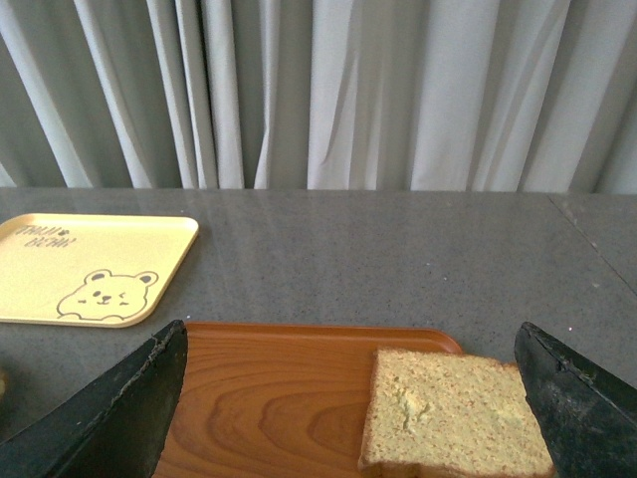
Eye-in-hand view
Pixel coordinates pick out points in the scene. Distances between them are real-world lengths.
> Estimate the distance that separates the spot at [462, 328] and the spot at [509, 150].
35.4 cm.
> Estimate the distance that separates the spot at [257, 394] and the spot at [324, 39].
47.3 cm.
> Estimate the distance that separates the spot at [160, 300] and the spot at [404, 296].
28.8 cm.
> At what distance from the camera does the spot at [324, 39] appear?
55.5 cm.
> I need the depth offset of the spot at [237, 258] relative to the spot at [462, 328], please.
10.7 cm.
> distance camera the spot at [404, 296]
46.9 cm.
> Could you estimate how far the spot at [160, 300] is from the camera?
46.6 cm.
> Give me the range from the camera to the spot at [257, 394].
35.6 cm.
